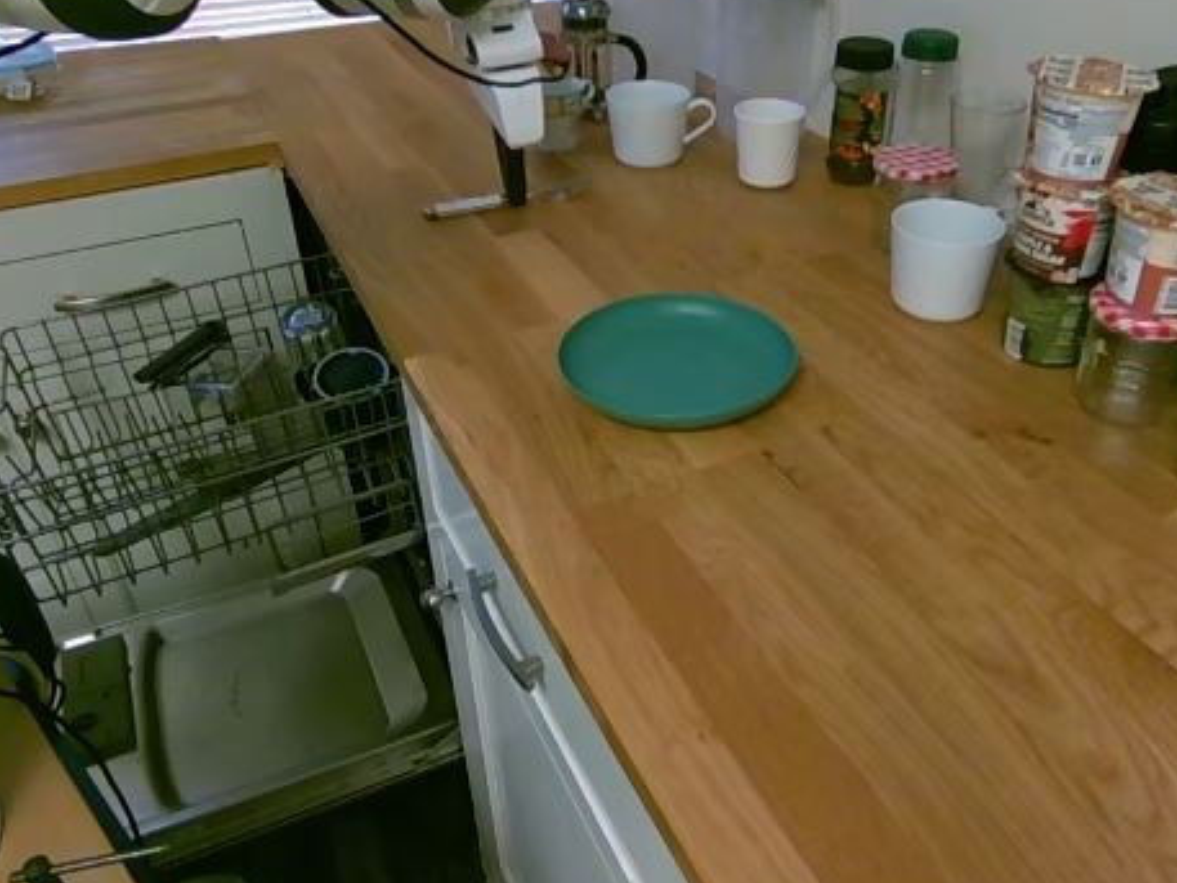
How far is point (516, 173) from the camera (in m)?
1.088
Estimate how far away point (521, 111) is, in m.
0.975
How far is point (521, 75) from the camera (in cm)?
96.6
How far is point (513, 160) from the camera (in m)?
1.076
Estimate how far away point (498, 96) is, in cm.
96.2
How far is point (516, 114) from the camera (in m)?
0.974
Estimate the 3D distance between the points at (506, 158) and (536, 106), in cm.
10.8
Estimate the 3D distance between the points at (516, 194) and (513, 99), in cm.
15.5
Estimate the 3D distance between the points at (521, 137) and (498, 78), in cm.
6.0
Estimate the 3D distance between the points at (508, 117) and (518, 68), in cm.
4.8
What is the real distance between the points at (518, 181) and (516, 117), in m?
0.128
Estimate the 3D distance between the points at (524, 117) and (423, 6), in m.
0.140
